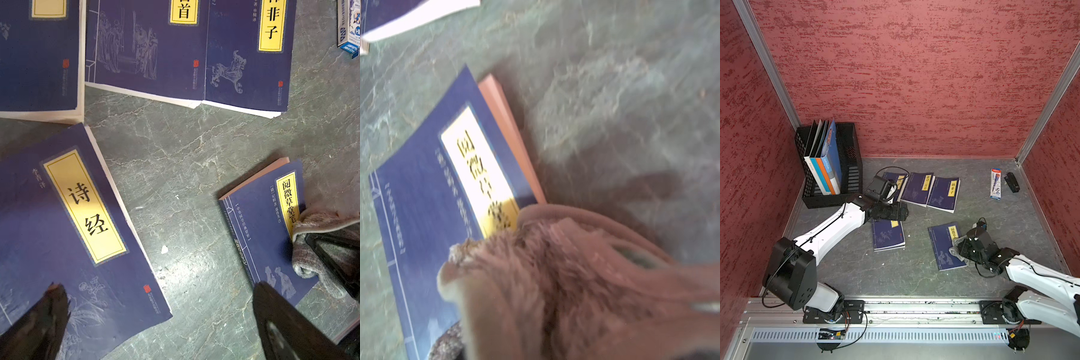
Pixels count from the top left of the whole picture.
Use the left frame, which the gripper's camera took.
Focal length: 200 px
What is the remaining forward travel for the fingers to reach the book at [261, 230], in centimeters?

Estimated 15.3 cm.

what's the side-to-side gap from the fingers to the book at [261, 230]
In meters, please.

It comes to 0.136 m to the right.

